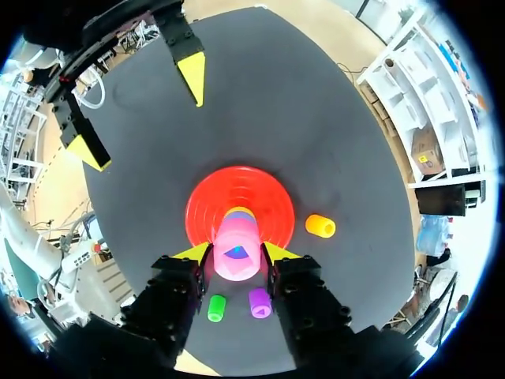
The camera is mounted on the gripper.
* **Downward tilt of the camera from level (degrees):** 87°
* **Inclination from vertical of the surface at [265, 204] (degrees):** 87°
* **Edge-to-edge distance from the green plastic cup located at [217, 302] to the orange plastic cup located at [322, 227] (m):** 0.18 m
